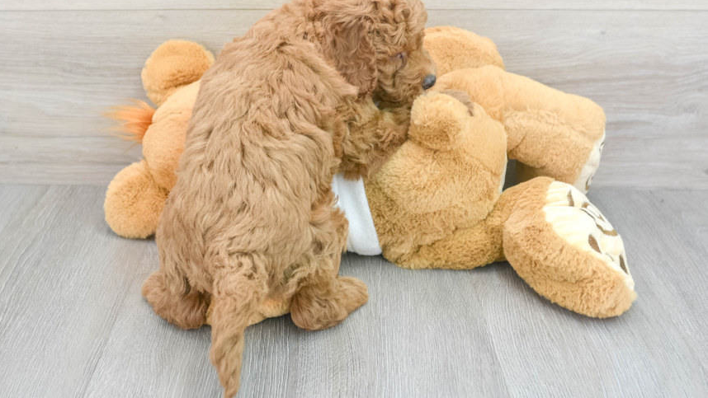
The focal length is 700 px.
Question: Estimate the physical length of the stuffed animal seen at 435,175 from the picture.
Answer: It's 50.0 cm long.

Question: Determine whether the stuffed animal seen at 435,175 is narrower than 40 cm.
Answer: Yes.

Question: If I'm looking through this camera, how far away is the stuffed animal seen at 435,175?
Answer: I'd say 63.7 cm.

